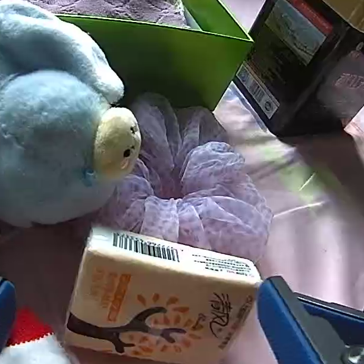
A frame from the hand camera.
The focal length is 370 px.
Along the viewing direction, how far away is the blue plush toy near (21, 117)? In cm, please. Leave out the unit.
12.7
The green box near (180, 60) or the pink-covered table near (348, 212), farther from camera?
pink-covered table
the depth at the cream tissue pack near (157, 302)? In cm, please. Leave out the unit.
13.7
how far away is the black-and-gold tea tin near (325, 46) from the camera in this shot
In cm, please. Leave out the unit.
25.1
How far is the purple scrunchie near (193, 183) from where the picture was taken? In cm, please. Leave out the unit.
20.1
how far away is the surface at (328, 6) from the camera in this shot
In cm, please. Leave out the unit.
23.8
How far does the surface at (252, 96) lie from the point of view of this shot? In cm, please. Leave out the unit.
32.5
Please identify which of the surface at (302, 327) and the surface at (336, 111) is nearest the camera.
surface at (302, 327)
